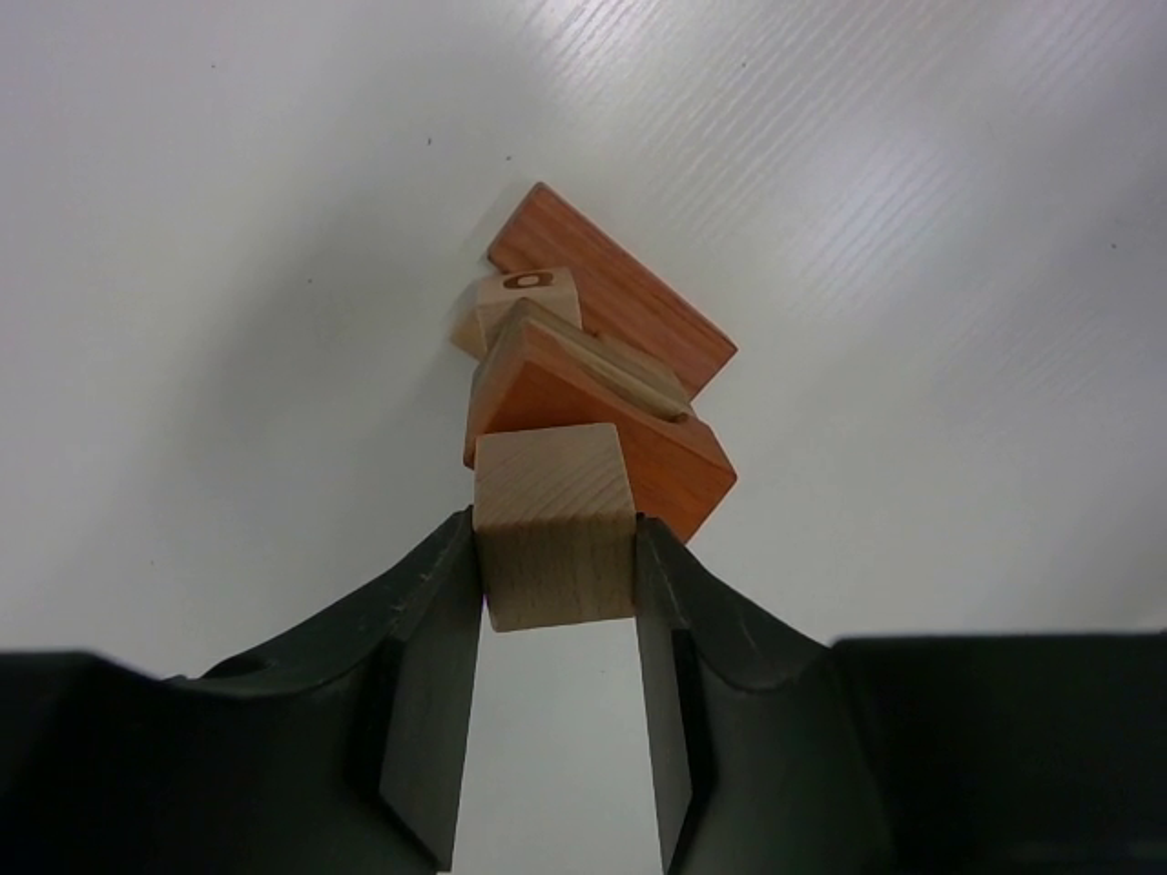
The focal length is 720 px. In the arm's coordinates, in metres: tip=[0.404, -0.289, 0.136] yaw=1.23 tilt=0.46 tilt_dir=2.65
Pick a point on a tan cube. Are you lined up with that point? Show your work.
Tan cube: at (553, 493)
Spot straight below the gripper: (558, 526)
Gap right in the picture ≈ -0.001 m
Gap up in the picture ≈ 0.011 m
Picture right, in the arm's axes = (cos(yaw), sin(yaw)) = (cos(1.23), sin(1.23)) = (0.334, 0.942)
Picture up, in the arm's axes = (-sin(yaw), cos(yaw)) = (-0.942, 0.334)
Move = gap right × picture right + gap up × picture up = -0.001 × (0.334, 0.942) + 0.011 × (-0.942, 0.334) = (-0.011, 0.003) m
New position = tip + move = (0.404, -0.289) + (-0.011, 0.003) = (0.393, -0.286) m
Length of the move = √((-0.011)² + 0.003²) = 0.011 m
Lined up (within 0.02 m)? 0.011 < 0.02, so yes
